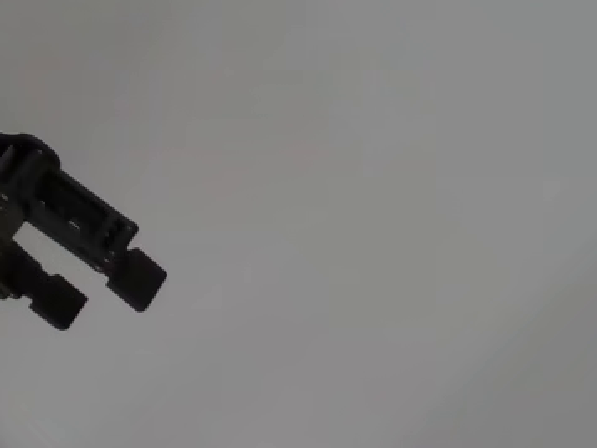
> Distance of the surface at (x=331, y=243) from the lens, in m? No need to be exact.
Somewhere near 0.63 meters.
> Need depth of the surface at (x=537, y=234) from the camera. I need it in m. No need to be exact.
Looks like 0.56 meters.
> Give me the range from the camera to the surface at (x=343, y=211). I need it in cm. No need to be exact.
The camera is 63 centimeters from the surface at (x=343, y=211).
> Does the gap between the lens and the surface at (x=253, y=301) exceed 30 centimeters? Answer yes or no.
Yes.
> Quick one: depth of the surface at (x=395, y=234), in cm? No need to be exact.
Roughly 61 centimeters from the viewpoint.
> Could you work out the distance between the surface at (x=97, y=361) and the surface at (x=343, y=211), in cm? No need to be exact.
It's about 20 centimeters.
